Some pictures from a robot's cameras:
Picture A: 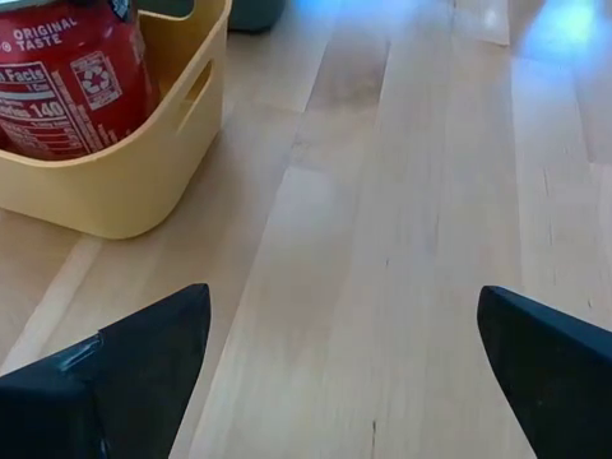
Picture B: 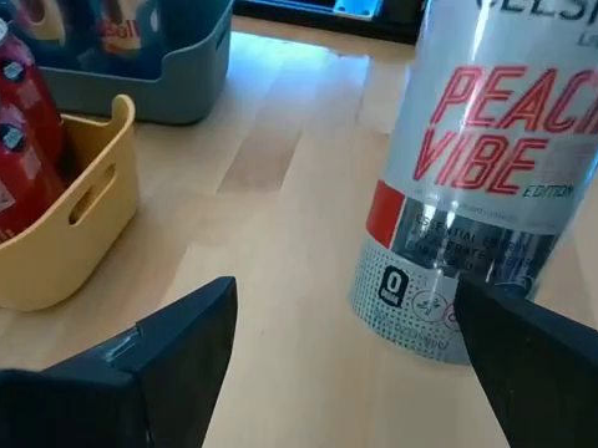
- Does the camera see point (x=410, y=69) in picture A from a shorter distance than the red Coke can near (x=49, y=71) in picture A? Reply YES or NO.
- NO
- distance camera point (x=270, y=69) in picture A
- About 302 millimeters
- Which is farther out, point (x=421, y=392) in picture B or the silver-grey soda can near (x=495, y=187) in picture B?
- Point (x=421, y=392) in picture B
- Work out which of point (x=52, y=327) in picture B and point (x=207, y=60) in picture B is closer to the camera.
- Point (x=52, y=327) in picture B
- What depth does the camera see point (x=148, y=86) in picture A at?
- About 172 millimeters
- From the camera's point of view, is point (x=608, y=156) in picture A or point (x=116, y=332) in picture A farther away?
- Point (x=608, y=156) in picture A
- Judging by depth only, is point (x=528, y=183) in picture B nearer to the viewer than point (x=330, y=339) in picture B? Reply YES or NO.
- YES
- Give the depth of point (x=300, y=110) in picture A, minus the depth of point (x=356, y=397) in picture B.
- 53 millimeters
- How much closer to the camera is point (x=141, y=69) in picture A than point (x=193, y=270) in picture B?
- 112 millimeters
